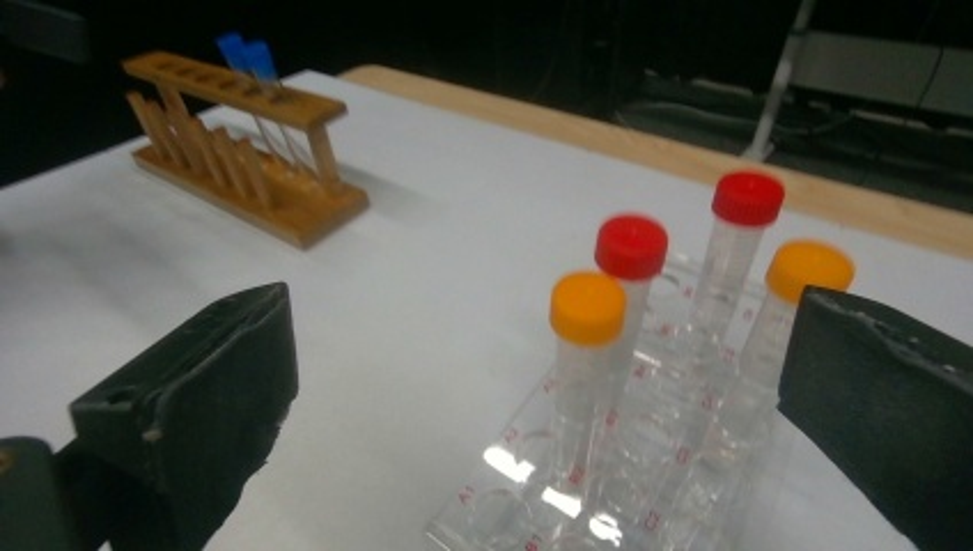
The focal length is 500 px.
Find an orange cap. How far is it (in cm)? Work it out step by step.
Pixel: (588, 292)
Edges: (550, 304), (623, 312)
Span in pixels = √((623 − 550)² + (312 − 304)²) = 73 px
Real span ≈ 2.0 cm
Depth = focal length × real span ÷ span in pixels = 500 × 2.0 ÷ 73 = 13.7 cm
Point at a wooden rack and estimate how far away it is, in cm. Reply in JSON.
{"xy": [292, 212], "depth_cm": 36.6}
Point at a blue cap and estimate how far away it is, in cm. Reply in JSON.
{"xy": [230, 40], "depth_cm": 33.9}
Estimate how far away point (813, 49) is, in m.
1.375
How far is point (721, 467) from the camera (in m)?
0.152
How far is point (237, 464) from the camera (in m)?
0.071
